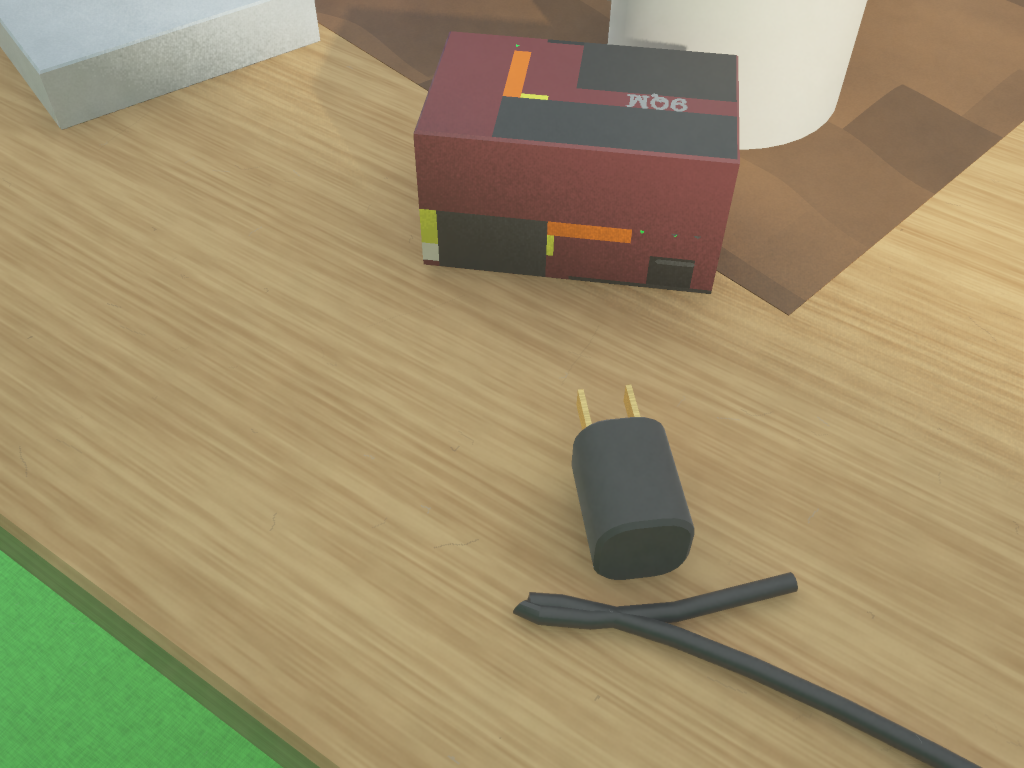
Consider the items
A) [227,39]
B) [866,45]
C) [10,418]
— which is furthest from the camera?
[866,45]

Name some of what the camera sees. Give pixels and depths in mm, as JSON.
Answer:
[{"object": "charger", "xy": [630, 494], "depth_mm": 225}]

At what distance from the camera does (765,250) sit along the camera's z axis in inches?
12.47

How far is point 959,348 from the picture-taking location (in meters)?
0.290

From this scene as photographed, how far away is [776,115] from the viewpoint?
0.343m

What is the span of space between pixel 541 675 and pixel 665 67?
0.180 metres

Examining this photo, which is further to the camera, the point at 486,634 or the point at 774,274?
the point at 774,274

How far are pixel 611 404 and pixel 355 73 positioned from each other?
0.188 m

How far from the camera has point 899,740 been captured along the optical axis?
20.9cm

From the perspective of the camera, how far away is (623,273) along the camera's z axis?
30.1 cm

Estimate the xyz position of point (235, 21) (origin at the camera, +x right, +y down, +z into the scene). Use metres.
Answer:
(-0.103, -0.135, 0.370)

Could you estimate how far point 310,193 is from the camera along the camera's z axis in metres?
0.334

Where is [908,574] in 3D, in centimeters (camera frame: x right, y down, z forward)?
(9.6, 4.6, 24.0)

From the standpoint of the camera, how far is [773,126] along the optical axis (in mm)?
347

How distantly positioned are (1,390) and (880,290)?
260 mm

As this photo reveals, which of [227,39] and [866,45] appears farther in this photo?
[866,45]

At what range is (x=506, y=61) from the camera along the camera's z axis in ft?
0.973

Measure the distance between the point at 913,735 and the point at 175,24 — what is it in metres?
0.328
